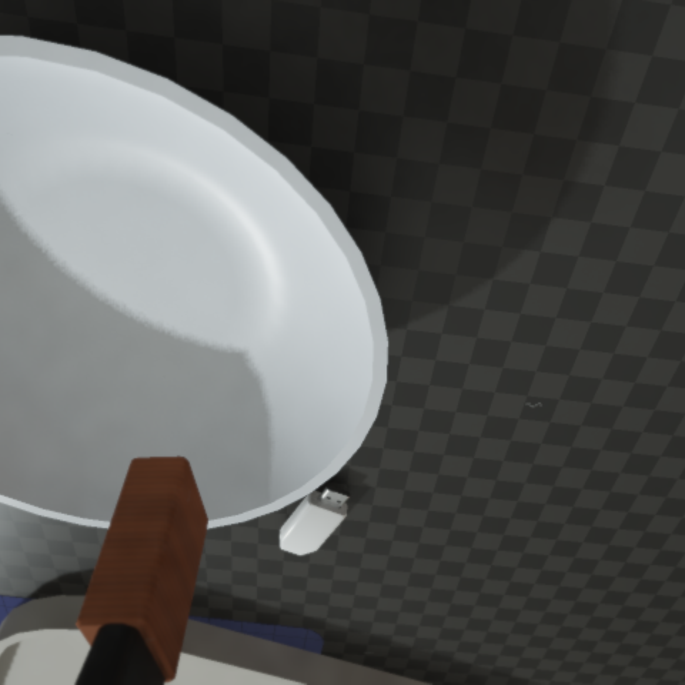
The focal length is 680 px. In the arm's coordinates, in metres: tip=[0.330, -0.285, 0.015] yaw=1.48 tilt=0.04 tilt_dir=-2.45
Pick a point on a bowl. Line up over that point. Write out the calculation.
Bowl: at (130, 291)
Where the gripper would land: (436, 276)
Offset right in the picture ≈ -0.073 m
Offset up in the picture ≈ -0.001 m
Picture right, in the arm's axes = (cos(yaw), sin(yaw)) = (cos(1.48), sin(1.48)) = (0.091, 0.996)
Picture up, in the arm's axes = (-sin(yaw), cos(yaw)) = (-0.996, 0.091)
Move = offset right × picture right + offset up × picture up = -0.073 × (0.091, 0.996) + (-0.001) × (-0.996, 0.091) = (-0.006, -0.073) m
Target = tip + move = (0.330, -0.285) + (-0.006, -0.073) = (0.324, -0.358) m
Length of the move = √((-0.006)² + (-0.073)²) = 0.073 m
Already lined up (within 0.02 m)? 0.073 ≥ 0.02, so no
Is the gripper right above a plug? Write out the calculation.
Plug: at (314, 520)
Where the gripper would land: (436, 276)
Offset right in the picture ≈ -0.037 m
Offset up in the picture ≈ -0.088 m
Picture right, in the arm's axes = (cos(yaw), sin(yaw)) = (cos(1.48), sin(1.48)) = (0.091, 0.996)
Picture up, in the arm's axes = (-sin(yaw), cos(yaw)) = (-0.996, 0.091)
Move = offset right × picture right + offset up × picture up = -0.037 × (0.091, 0.996) + (-0.088) × (-0.996, 0.091) = (0.084, -0.045) m
Target = tip + move = (0.330, -0.285) + (0.084, -0.045) = (0.414, -0.330) m
Length of the move = √(0.084² + (-0.045)²) = 0.095 m
Lined up (within 0.02 m)? 0.095 ≥ 0.02, so no
